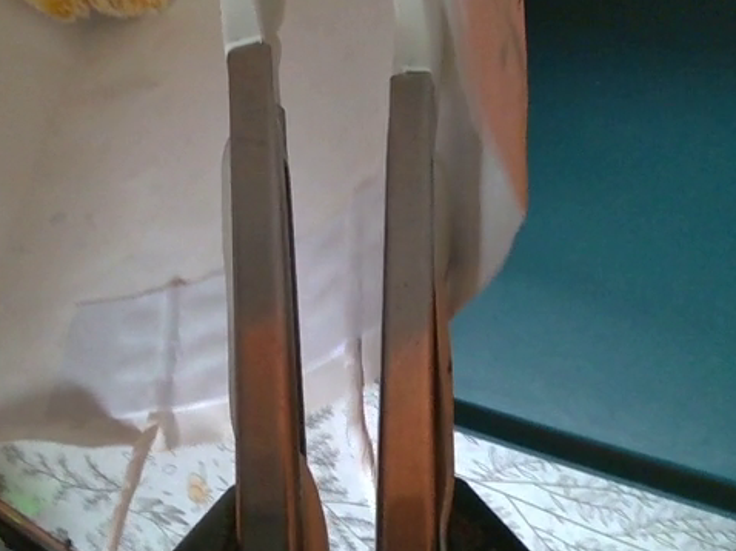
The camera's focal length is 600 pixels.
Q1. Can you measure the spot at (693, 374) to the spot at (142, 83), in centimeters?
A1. 26.9 centimetres

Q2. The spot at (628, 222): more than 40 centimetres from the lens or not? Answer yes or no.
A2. No

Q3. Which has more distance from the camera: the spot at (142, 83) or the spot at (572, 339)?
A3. The spot at (142, 83)

